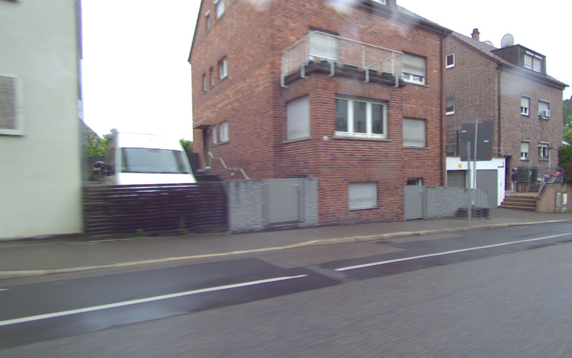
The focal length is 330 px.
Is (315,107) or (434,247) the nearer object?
(434,247)

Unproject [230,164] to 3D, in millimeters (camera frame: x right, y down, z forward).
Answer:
(-2457, -634, 14877)

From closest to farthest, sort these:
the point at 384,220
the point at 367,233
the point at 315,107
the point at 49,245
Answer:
the point at 49,245, the point at 367,233, the point at 315,107, the point at 384,220

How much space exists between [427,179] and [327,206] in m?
8.14

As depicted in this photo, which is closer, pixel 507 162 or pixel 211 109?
pixel 211 109

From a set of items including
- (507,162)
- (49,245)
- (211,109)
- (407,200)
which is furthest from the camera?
(507,162)

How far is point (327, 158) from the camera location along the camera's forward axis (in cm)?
1045

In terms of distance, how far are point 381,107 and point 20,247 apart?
35.8ft

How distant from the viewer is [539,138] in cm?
2404

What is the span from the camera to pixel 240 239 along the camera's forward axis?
859cm

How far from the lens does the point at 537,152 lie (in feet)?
78.8

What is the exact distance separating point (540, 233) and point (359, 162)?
5705mm

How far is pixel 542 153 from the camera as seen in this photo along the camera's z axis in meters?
24.5

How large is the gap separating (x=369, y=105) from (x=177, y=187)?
281 inches

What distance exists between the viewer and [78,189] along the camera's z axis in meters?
7.45

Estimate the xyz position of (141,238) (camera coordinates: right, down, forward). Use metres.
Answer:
(-3.30, 1.30, 7.59)

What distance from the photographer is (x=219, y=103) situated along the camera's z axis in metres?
15.9

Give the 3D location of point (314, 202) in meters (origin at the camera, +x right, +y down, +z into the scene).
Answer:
(0.88, 0.68, 10.23)

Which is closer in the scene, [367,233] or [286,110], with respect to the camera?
[367,233]

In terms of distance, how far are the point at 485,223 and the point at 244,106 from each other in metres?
10.0

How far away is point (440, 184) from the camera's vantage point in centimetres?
1666

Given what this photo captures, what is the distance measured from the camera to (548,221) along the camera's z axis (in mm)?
13279

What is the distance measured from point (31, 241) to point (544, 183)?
22.8m
